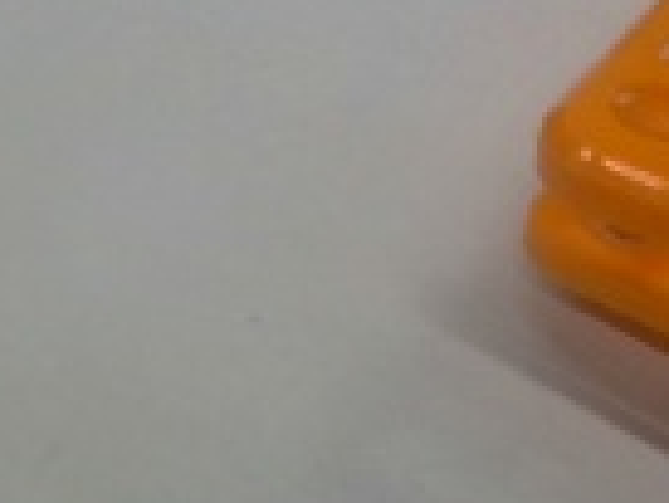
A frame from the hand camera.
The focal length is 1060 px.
depth of the spot at (217, 26)
(in inches)
12.7
From the camera, how far is the spot at (358, 95)? (in inches)
11.8
Please tell me the depth of the spot at (593, 476) as seen from the camera. (in inches)
8.5
Guess how far the spot at (17, 275) is from the lens. (in inches)
9.6
From the camera, how far is the spot at (627, 256)? (in inches)
8.9
I want to know how far the spot at (41, 163) is from the camera. (in inches)
10.8
Quick one: depth of the spot at (349, 417)? (in inches)
8.8
The spot at (217, 26) is how far from the spot at (358, 95)? (in inches)
2.1
